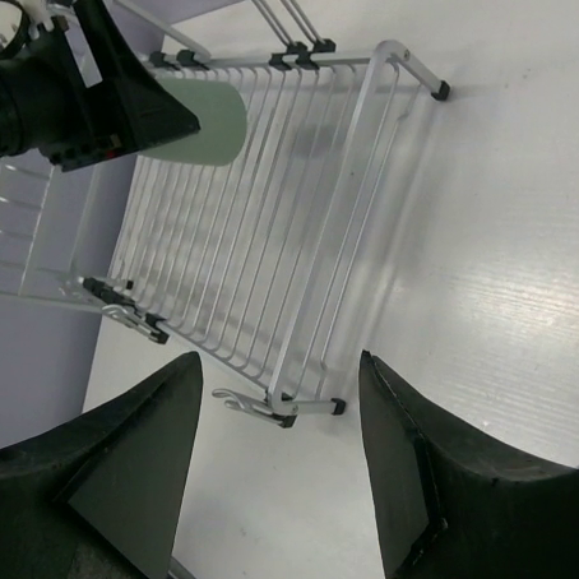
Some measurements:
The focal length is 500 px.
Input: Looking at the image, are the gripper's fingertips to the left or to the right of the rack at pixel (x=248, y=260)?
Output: right
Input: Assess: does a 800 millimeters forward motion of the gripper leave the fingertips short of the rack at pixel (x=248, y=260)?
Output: no
